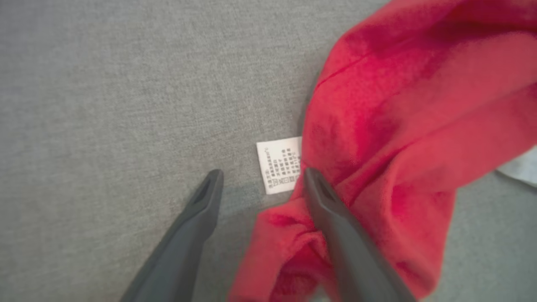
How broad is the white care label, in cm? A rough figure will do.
2cm

